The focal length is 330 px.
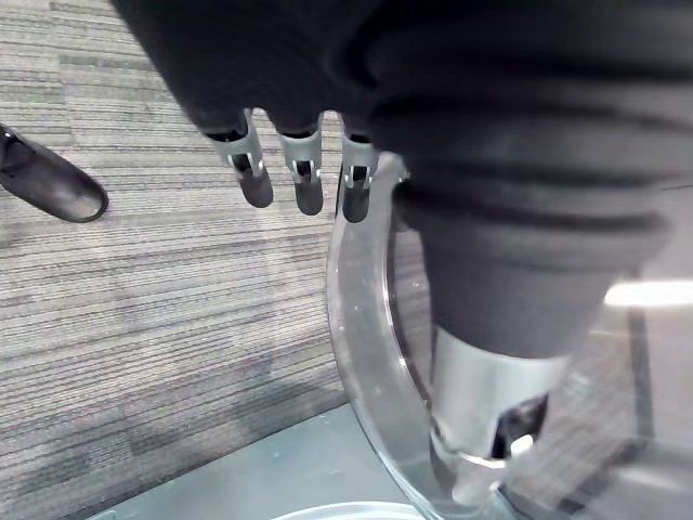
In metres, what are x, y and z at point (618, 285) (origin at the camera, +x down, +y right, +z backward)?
(0.007, 0.119, -0.149)

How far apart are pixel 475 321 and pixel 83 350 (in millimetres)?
532

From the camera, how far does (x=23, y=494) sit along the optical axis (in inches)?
15.47

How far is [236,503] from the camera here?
1.257 feet

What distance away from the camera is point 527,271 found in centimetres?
5.9

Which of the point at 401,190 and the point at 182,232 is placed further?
the point at 182,232

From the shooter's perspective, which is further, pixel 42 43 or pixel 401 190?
pixel 42 43

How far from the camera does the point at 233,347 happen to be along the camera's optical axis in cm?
51.1

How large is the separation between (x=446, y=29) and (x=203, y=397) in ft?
1.810

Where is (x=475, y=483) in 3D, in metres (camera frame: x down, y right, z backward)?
(0.064, 0.036, -0.099)

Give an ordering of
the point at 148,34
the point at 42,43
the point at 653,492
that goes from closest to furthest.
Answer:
the point at 148,34, the point at 653,492, the point at 42,43

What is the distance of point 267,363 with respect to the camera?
1.753 feet

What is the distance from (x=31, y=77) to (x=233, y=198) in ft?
0.910

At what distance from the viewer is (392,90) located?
5.5 centimetres

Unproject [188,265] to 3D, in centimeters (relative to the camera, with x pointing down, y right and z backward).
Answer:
(-0.6, -24.6, -48.6)

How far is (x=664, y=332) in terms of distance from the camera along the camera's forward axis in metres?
0.146

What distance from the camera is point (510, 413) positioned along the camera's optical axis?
2.98 inches

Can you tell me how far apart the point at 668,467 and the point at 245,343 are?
490 mm

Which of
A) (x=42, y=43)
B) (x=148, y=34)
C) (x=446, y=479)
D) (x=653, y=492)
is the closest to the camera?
(x=148, y=34)

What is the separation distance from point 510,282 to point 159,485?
0.587m

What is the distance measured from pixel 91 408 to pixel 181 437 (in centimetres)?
12.0

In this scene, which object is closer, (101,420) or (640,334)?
(640,334)

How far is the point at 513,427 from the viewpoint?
0.080 metres
